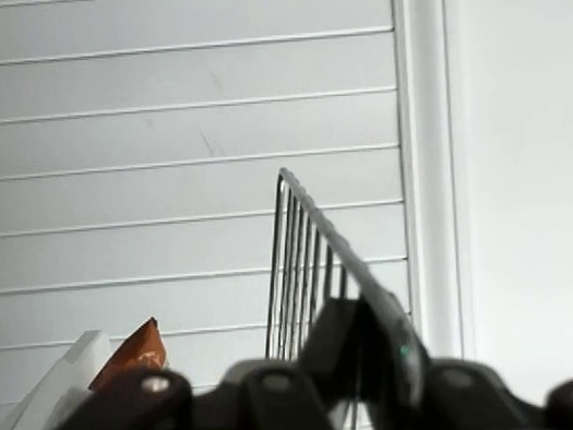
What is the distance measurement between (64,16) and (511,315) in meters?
0.782

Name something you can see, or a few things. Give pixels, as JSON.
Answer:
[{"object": "rack", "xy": [338, 246]}]

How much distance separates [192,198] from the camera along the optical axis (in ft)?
3.848

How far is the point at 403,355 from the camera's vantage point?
140 millimetres

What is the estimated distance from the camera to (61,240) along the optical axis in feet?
3.782

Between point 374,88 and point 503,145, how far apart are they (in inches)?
7.99

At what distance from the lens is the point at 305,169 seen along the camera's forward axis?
3.897 ft

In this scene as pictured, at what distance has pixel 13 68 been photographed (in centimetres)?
112.8

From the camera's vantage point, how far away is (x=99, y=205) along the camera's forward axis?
1157mm

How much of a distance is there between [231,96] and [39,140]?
11.29 inches

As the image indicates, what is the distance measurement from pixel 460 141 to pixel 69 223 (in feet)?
1.903

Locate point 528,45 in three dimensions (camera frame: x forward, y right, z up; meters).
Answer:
(1.199, 0.342, 0.242)

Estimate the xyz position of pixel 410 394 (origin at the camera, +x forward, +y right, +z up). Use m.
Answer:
(0.133, 0.020, -0.030)

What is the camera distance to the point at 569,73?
3.966 ft

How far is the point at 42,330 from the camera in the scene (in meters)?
1.157
